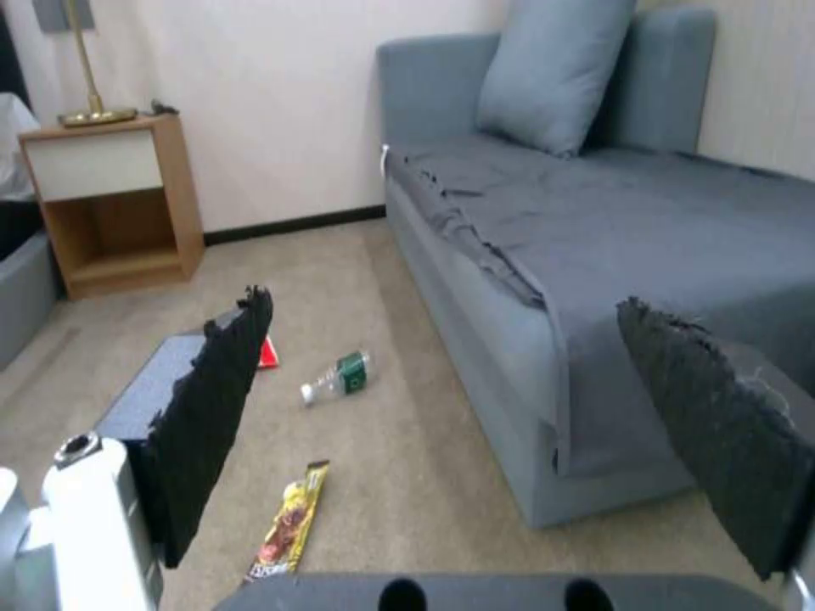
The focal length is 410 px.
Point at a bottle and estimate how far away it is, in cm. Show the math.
Location: (349, 376)
Edge pixels: (300, 390), (372, 366)
Apparent span = √((372 - 300)² + (390 - 366)²) = 76 px
Actual span ≈ 16.9 cm
Distance from the camera = focal length · actual span / apparent span = 410 · 16.9 / 76 = 91.2 cm
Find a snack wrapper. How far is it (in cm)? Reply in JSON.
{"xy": [281, 550], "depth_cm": 66.1}
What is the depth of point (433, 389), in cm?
96.6
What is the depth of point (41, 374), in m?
1.112
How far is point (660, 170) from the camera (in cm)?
101.7
